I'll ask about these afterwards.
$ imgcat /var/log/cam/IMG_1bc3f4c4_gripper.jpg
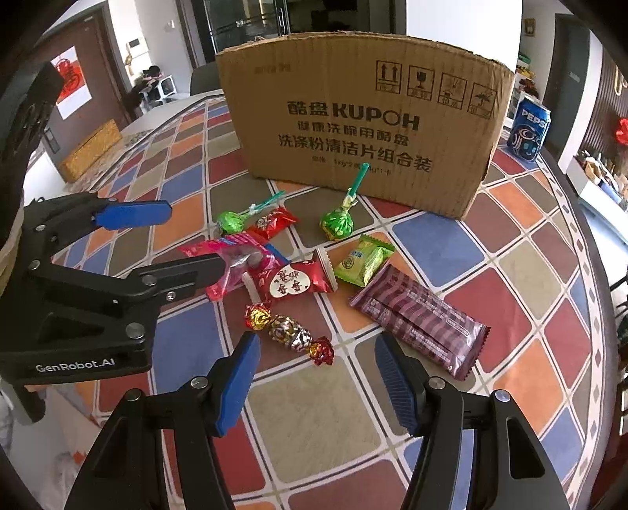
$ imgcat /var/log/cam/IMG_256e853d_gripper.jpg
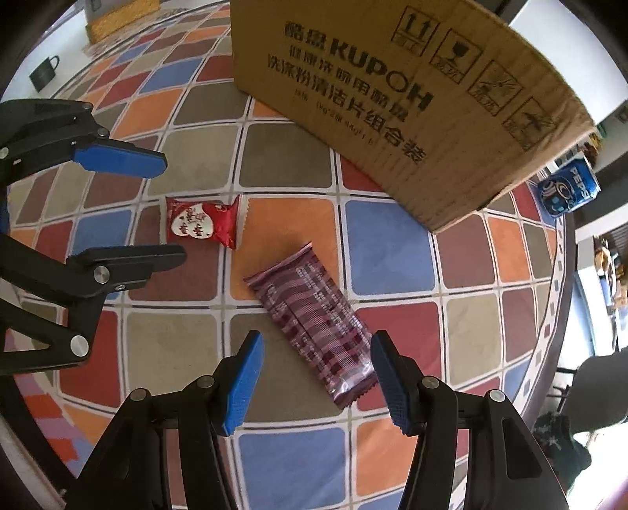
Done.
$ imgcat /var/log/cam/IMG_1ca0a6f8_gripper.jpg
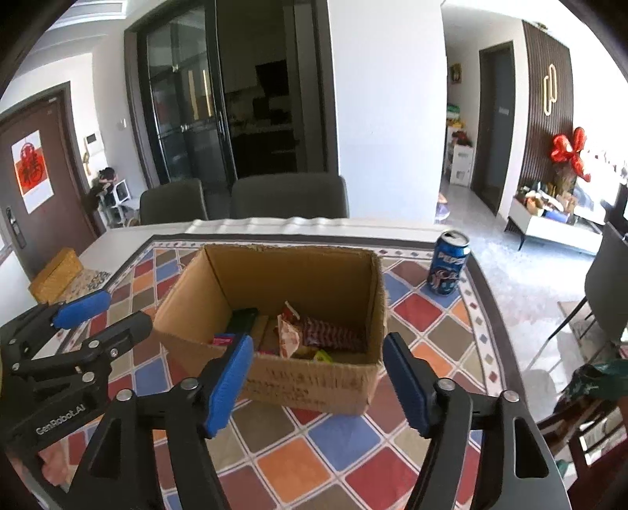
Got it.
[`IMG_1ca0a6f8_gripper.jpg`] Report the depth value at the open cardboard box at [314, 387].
Approximately 20.0 cm.

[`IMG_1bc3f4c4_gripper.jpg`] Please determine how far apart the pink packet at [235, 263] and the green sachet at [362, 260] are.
Approximately 8.7 cm.

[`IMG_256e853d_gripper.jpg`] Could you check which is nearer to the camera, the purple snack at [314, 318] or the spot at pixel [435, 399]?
The spot at pixel [435, 399].

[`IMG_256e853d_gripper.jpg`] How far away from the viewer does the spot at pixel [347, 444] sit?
Approximately 12.8 cm.

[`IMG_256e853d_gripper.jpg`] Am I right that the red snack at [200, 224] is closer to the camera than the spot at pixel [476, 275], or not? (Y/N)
Y.

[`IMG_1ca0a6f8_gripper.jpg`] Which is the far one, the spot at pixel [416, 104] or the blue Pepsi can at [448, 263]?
The spot at pixel [416, 104].

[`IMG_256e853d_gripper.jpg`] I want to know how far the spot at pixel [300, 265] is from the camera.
Approximately 14.3 cm.

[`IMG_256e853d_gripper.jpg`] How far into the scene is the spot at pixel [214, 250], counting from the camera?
Approximately 14.4 cm.

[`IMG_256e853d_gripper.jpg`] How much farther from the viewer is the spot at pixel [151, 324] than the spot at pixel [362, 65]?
Approximately 3.2 cm.

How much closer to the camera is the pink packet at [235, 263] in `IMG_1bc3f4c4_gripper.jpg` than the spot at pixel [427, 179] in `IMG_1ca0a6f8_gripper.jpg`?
107.5 cm.

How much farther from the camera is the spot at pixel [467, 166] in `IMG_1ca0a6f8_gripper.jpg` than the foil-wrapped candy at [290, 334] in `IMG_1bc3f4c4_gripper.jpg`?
256.4 cm.

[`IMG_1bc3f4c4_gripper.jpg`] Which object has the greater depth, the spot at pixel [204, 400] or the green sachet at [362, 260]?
The green sachet at [362, 260].

